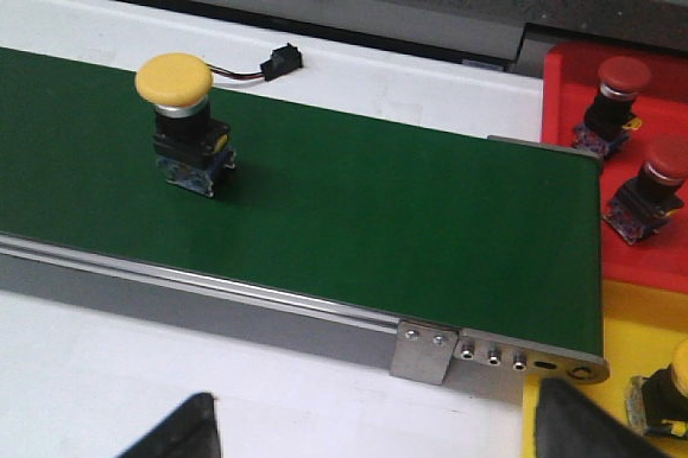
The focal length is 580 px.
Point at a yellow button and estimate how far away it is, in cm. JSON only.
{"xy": [174, 80], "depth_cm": 30.3}
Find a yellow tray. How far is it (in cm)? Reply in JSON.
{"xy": [645, 319], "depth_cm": 39.3}
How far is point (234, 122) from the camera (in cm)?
39.1
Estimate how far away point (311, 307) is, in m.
0.323
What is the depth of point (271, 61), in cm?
52.2
